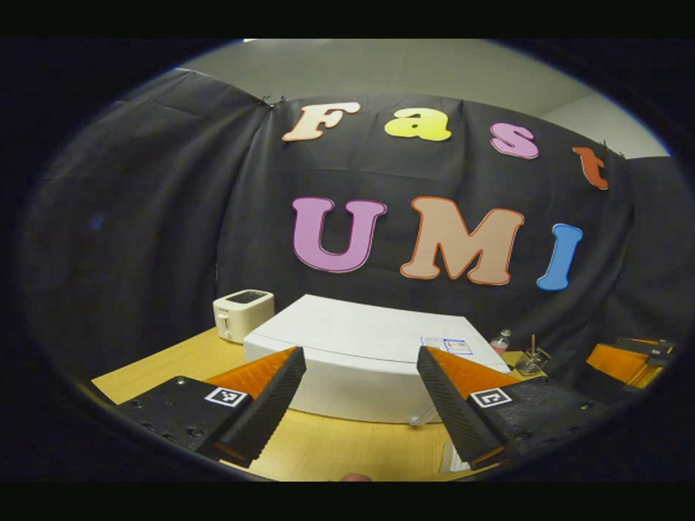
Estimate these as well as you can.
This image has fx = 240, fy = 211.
Range to the toaster at pixel (242, 313)?

60.9 cm

For this image, determine the depth of point (334, 281).

77.4 cm

Estimate how far from the lens the microwave oven at pixel (362, 369) is.

28.8 cm

How far away does point (477, 114) sit from the point where this was shot?

62.3 cm

Would you say point (257, 171) sits under 39 cm away from the camera? Reply YES or NO.

NO

